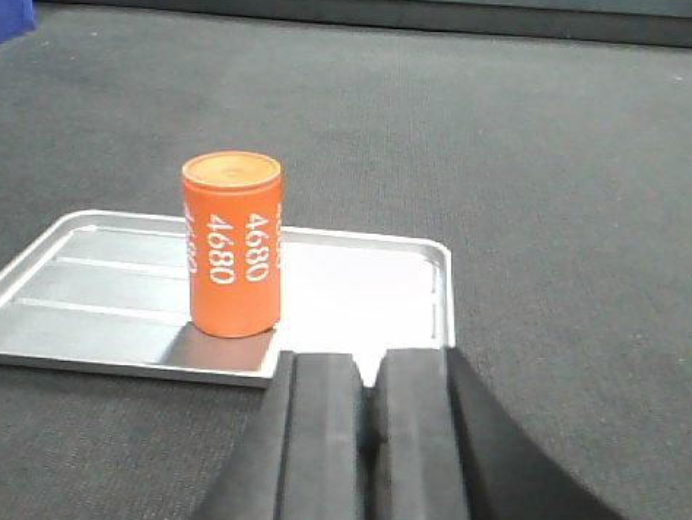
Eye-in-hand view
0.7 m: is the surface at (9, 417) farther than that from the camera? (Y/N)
N
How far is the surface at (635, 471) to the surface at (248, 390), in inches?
6.3 in
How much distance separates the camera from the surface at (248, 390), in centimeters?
31.9 cm
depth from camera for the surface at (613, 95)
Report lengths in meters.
0.746 m
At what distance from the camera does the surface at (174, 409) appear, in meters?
0.308 m
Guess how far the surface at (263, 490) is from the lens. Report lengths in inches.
3.3 in
